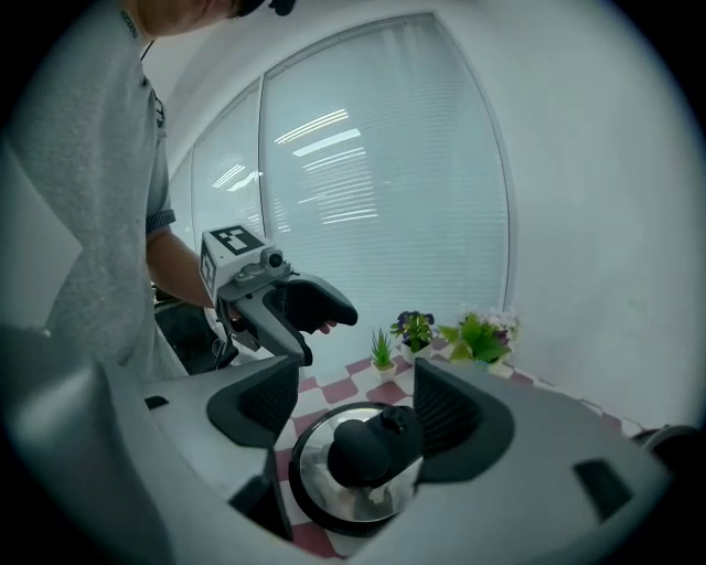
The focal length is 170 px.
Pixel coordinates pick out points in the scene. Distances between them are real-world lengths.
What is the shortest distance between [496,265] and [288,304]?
0.640 m

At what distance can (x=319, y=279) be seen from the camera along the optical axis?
0.216m

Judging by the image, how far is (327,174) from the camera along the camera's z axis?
2.055 feet

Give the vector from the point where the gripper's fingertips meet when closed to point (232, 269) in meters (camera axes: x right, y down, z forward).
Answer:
(-0.124, -0.063, 0.050)

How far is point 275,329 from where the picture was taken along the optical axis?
12.6cm

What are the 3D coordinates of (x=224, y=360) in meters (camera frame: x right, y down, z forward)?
(-0.900, 0.561, 0.920)

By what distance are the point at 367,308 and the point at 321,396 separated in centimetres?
40.0

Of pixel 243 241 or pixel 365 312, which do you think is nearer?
pixel 243 241

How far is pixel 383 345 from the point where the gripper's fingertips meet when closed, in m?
0.325

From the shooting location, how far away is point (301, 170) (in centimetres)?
66.2

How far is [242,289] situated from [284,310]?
0.073m

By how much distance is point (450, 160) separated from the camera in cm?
45.4

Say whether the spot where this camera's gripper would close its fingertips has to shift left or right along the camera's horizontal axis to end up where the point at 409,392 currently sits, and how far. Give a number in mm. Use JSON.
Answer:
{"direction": "right", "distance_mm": 138}

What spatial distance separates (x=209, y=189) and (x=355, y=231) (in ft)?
4.248

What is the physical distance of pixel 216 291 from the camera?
0.494 feet

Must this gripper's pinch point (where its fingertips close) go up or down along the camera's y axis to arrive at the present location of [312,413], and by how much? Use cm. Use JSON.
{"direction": "down", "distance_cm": 24.6}

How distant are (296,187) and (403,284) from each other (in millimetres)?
635

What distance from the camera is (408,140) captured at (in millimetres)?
484

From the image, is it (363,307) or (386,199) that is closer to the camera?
(386,199)

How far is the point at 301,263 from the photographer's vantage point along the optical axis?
2.526ft

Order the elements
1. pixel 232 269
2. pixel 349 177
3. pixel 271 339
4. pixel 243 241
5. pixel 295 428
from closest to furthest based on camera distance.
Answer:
pixel 271 339 → pixel 232 269 → pixel 243 241 → pixel 295 428 → pixel 349 177

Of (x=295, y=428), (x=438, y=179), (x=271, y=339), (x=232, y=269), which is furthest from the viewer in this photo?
(x=438, y=179)

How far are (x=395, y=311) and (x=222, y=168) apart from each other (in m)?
1.431

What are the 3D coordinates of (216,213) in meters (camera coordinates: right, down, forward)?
(-1.006, -0.479, 0.973)

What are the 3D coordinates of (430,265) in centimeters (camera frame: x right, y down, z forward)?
(27.0, -4.9, 56.5)

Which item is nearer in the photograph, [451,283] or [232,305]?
[232,305]

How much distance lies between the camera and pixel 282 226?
0.766 m
